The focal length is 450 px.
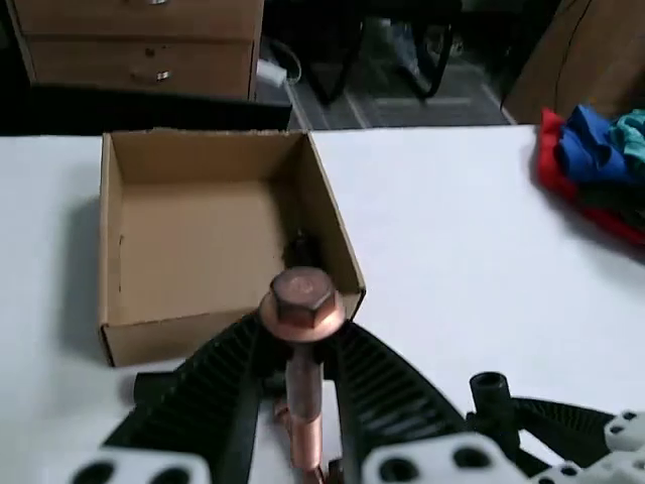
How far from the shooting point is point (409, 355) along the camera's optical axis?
32.9 cm

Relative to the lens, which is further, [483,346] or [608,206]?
[608,206]

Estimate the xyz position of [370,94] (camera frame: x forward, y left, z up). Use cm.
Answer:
(243.6, -25.1, 78.9)

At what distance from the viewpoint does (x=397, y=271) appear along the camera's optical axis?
381 millimetres

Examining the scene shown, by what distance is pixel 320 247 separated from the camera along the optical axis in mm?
373

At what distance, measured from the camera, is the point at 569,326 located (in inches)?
14.97

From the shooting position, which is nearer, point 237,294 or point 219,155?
point 237,294

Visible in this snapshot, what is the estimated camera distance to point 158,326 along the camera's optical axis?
265 millimetres

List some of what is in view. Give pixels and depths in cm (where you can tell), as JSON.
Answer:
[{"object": "dark sleeve", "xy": [300, 247], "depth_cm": 36.8}, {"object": "open cardboard box", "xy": [203, 314]}, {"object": "copper bolt", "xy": [300, 304], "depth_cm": 11.7}]

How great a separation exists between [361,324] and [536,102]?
2.475 metres

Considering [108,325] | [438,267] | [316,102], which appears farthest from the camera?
[316,102]

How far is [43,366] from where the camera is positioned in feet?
0.898

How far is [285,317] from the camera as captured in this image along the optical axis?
0.388ft

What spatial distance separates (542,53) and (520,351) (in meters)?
2.465

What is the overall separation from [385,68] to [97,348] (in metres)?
2.656

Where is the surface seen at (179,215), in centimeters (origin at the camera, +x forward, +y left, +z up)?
(39.1, 12.3, 2.3)

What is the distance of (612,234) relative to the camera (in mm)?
485

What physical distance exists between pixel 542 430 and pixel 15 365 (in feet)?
0.961
